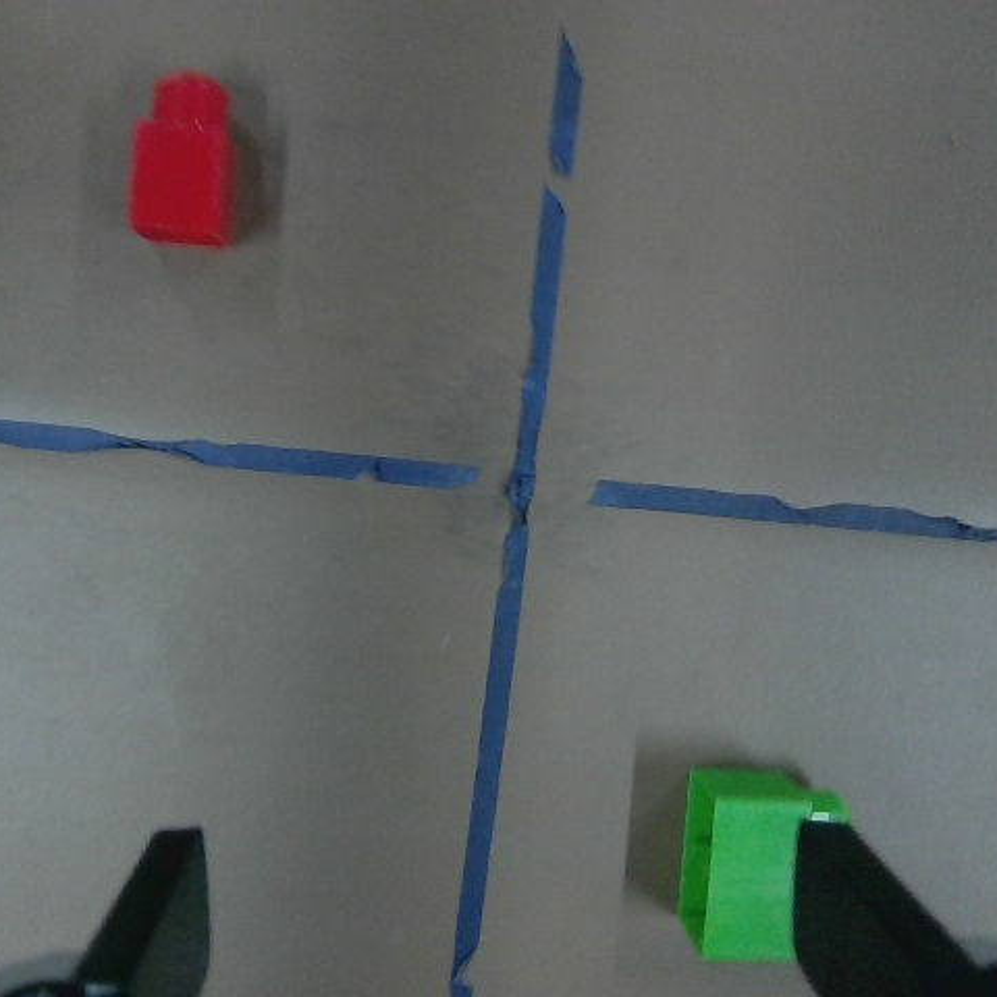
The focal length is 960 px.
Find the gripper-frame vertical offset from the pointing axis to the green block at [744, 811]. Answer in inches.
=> Down 3.0 in
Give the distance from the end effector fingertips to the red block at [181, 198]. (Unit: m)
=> 0.254 m
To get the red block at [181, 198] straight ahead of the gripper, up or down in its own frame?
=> Up
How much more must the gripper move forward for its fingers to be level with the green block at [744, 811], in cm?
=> 19.1 cm
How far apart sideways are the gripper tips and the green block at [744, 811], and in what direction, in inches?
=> Right 4.2 in
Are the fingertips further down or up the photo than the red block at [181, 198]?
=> Down
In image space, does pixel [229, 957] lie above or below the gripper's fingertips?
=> Below
